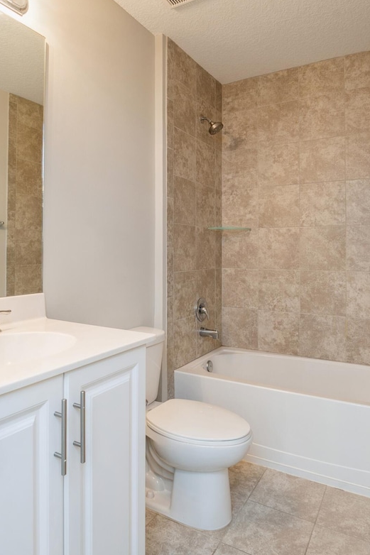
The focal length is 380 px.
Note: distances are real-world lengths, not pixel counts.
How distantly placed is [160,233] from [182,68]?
114cm

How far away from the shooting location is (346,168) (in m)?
2.56

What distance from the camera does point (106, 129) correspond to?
190cm

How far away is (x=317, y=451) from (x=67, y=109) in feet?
6.91

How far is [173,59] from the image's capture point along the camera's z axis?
2.33 metres

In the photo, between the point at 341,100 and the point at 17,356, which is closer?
the point at 17,356

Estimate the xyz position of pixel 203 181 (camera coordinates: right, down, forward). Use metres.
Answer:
(0.13, -0.70, 2.71)

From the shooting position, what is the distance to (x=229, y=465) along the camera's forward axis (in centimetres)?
163

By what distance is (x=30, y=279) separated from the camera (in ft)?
5.01

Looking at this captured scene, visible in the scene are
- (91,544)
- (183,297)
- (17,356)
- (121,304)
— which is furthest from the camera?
(183,297)

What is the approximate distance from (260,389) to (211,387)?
304 mm

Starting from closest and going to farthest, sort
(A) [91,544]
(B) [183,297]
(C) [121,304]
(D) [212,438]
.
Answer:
1. (A) [91,544]
2. (D) [212,438]
3. (C) [121,304]
4. (B) [183,297]

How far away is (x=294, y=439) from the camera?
211 centimetres

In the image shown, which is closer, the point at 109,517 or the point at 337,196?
the point at 109,517

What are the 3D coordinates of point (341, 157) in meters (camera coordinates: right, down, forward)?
(1.08, -0.83, 2.57)

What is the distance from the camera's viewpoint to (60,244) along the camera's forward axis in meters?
1.66

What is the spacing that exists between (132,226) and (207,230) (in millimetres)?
806

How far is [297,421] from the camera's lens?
2.10 metres

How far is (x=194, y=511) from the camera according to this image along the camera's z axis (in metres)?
1.69

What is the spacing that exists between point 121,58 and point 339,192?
1655 mm

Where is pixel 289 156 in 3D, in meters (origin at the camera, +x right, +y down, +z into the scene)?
(0.77, -0.90, 2.75)

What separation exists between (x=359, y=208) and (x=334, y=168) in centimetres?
33

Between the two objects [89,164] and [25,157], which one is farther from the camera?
[89,164]
